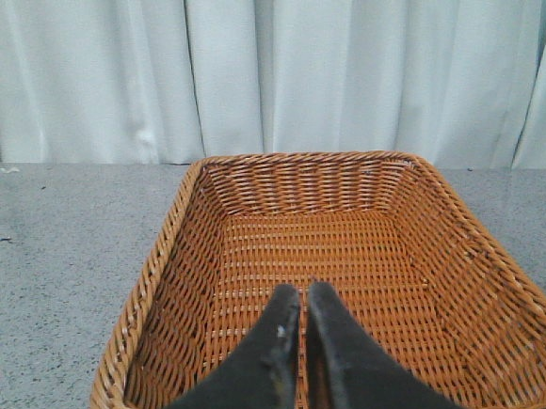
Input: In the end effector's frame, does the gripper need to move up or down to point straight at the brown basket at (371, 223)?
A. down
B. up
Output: A.
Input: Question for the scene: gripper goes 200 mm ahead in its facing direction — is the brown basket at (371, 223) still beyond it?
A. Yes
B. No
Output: A.
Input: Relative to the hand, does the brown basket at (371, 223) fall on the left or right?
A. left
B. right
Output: B.
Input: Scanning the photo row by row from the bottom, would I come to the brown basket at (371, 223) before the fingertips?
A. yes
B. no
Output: B.
